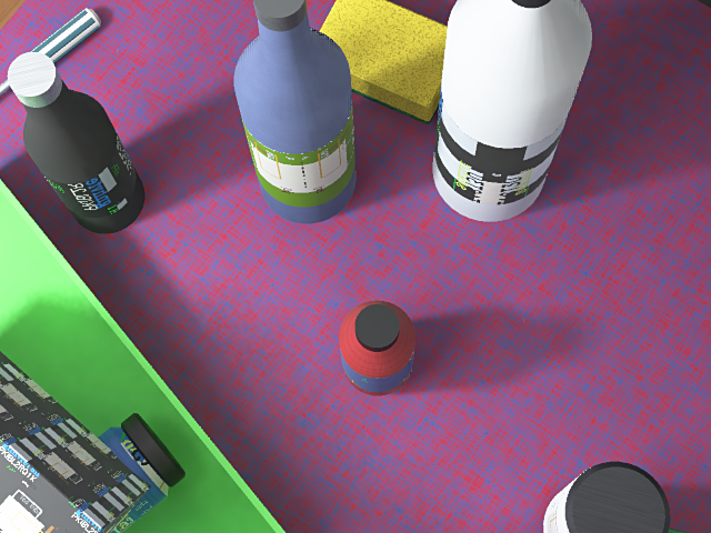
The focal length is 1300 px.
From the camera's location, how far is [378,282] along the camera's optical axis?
99.6 cm

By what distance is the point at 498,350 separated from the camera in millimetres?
979

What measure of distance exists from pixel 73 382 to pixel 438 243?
0.296 meters

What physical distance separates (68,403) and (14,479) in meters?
0.233

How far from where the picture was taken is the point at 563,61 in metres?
0.773

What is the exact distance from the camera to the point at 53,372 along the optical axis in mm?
977

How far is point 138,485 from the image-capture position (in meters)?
0.873

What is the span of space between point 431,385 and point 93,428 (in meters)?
0.254

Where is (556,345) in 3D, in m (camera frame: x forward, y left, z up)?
(0.979, -0.150, -0.060)

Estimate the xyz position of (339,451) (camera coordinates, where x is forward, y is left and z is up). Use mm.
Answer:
(960, 12, -136)

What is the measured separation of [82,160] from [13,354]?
0.191 meters

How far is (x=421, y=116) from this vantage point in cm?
101.8

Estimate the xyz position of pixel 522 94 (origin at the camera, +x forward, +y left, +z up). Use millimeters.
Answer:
(781, -100, 103)

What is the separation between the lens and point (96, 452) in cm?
86.5

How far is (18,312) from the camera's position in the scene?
39.02 inches

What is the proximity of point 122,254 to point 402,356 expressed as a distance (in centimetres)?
25.1

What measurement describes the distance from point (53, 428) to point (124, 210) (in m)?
0.207

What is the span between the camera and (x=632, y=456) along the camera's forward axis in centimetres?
95.5
